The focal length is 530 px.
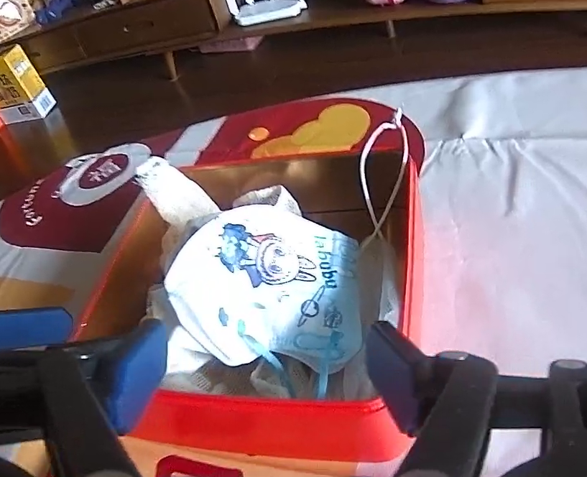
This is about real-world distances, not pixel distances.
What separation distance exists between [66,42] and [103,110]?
0.319 meters

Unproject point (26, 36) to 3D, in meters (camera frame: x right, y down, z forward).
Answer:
(-1.029, -0.773, 1.777)

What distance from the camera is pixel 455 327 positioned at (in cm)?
29.4

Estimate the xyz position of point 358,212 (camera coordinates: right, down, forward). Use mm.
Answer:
(42, -17, 339)

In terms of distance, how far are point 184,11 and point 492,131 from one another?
1438mm

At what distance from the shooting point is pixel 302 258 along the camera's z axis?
28.8cm

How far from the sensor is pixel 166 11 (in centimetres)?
160.6

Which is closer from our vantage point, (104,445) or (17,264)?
(104,445)

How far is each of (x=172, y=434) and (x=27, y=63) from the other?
200.7 centimetres

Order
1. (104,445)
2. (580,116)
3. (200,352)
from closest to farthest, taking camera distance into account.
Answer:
(104,445)
(200,352)
(580,116)

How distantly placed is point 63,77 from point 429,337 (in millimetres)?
2230

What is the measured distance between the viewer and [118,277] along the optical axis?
0.316 m

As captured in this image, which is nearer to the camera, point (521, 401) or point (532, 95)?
point (521, 401)

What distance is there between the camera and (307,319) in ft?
0.901

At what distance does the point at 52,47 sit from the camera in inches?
71.62

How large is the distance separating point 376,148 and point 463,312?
114 mm

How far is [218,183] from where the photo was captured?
0.376 meters

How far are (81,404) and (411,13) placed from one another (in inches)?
61.47

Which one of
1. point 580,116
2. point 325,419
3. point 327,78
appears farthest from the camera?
point 327,78

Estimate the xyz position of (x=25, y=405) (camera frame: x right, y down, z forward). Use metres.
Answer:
(-0.045, 0.029, 0.080)

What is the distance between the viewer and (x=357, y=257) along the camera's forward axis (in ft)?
0.988

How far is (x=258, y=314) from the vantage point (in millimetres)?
271

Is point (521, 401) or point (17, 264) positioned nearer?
point (521, 401)
